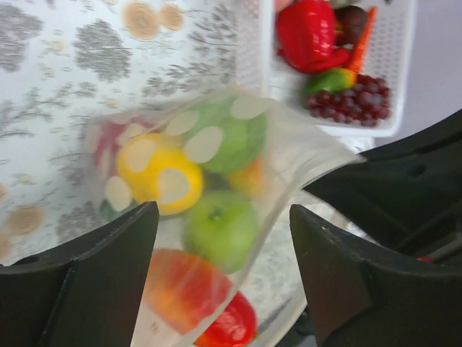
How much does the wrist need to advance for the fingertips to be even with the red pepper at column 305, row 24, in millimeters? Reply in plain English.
Along the tool axis, the red pepper at column 305, row 24 sits beyond the tool tip by 326 millimeters.
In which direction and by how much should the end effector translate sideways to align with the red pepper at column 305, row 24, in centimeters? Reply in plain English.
For the fingers to line up with the red pepper at column 305, row 24, the hand should shift 11.0 centimeters right.
